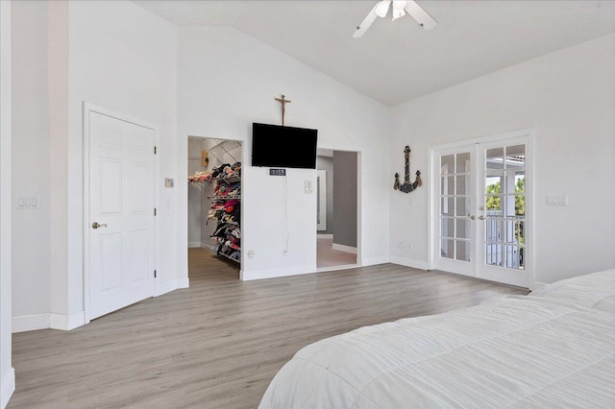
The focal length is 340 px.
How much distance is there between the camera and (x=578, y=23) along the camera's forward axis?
12.1 ft

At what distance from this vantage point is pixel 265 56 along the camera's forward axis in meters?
5.28

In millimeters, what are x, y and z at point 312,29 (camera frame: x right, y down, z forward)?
(72, -2398, 4660)

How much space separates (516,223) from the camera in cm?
473

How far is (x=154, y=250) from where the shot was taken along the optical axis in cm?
422

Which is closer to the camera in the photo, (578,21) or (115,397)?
(115,397)

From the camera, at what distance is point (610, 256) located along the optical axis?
3.74 meters

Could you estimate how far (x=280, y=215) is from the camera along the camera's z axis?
5.33 meters

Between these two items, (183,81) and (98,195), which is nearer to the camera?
(98,195)

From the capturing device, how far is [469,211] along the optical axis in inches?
209

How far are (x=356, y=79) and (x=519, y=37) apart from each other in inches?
94.9

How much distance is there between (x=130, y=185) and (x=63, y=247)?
0.93 m

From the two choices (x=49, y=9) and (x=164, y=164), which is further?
(x=164, y=164)

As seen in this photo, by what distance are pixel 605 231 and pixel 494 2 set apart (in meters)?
2.78

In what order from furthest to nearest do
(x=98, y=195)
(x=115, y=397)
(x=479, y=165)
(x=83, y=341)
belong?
1. (x=479, y=165)
2. (x=98, y=195)
3. (x=83, y=341)
4. (x=115, y=397)

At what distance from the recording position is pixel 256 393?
207cm

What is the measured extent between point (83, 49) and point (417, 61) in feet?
13.5

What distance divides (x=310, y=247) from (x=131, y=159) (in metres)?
2.97

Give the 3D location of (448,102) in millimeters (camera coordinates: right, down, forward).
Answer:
(2280, -1657, 5520)

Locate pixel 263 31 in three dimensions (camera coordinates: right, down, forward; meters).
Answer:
(-0.63, -2.51, 4.93)

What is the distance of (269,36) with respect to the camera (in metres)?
5.03

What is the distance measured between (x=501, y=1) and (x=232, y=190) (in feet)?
14.9

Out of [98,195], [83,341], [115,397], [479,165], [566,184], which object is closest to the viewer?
[115,397]
